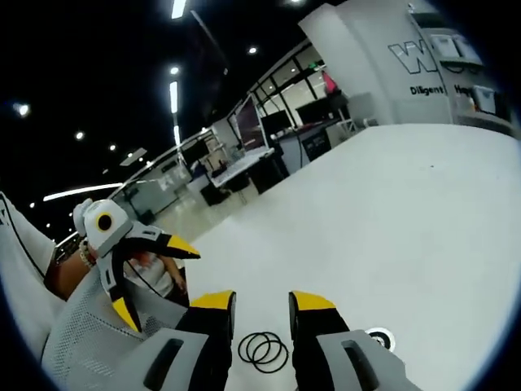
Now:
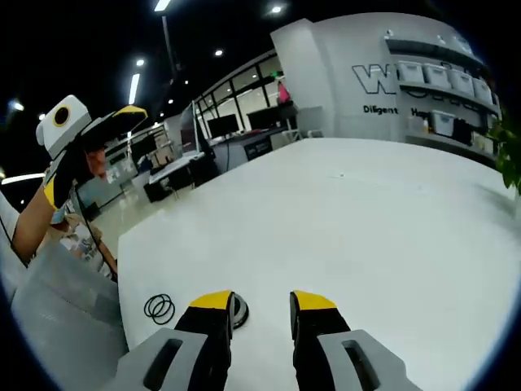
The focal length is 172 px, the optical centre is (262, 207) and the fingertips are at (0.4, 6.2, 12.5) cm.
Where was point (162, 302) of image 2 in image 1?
[266, 343]
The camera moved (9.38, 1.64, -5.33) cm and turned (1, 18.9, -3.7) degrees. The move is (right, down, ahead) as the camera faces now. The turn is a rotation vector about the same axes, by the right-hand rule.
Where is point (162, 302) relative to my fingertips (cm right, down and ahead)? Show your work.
Same point in image 1: (266, 343)
Lens distortion: significant, but it mostly cancels in the depth
Without the rotation = (266, 343) rotated by (-1, -18.9, 3.7) degrees = (197, 354)
Shift in y = 354 - 302 = 52 px
Pixels from centre = 354 - 207 = 147 px
Depth = (focal length * move down - pixels from centre * move ahead) / shift = (172 * 1.64 - 147 * (-5.33)) / 52 = (282.08 - (-783.51)) / 52 = 1065.59 / 52 = 20.5 cm
Right of the camera ≈ -15.5 cm
Down from the camera ≈ 14.7 cm
From the fingertips = (right, down, depth) - fingertips = (-15.5, 14.7, 20.5) - (0.4, 6.2, 12.5) = (-15.9, 8.5, 8.0) cm
Would closing now pinch that exact spot? no
